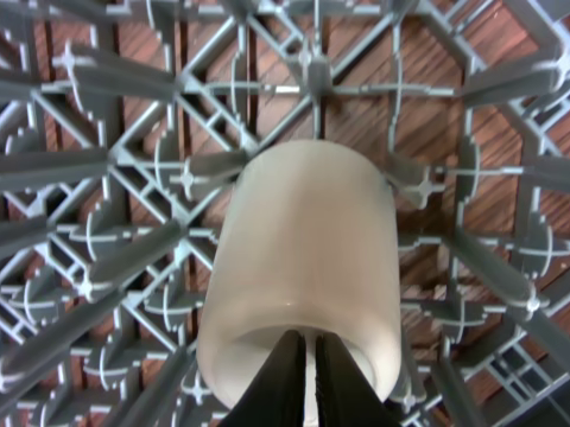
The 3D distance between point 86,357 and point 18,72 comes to 162 mm.
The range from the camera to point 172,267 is 213 mm.
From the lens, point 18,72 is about 195 mm away.
